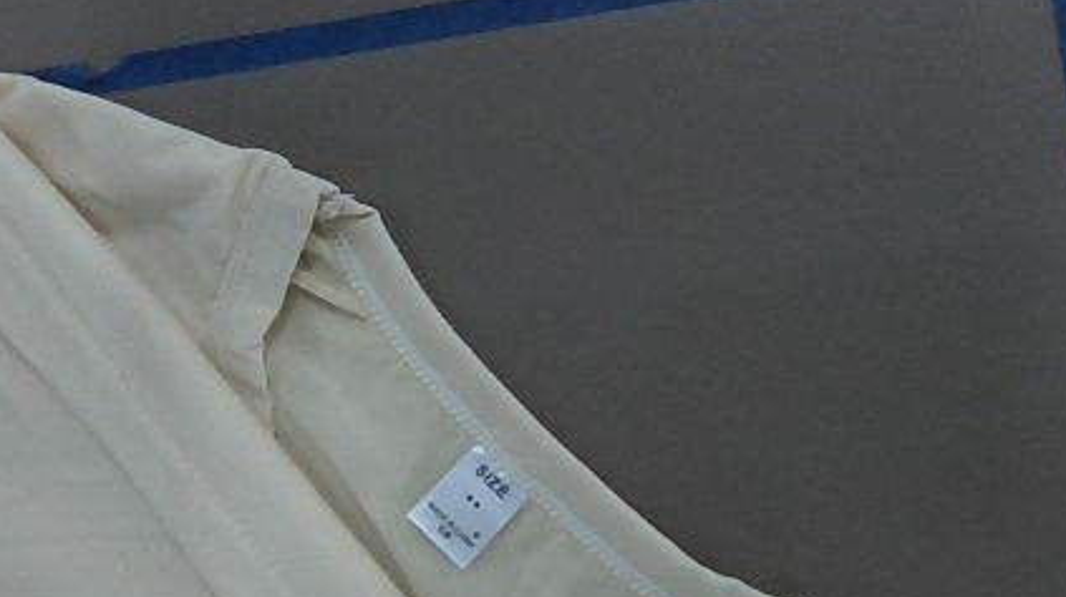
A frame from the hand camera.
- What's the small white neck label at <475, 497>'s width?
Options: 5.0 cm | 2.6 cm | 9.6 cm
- 2.6 cm
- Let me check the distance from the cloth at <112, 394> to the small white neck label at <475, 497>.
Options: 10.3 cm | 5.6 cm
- 10.3 cm
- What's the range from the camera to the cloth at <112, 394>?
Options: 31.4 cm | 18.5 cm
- 31.4 cm
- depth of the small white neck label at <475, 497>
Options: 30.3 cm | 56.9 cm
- 30.3 cm
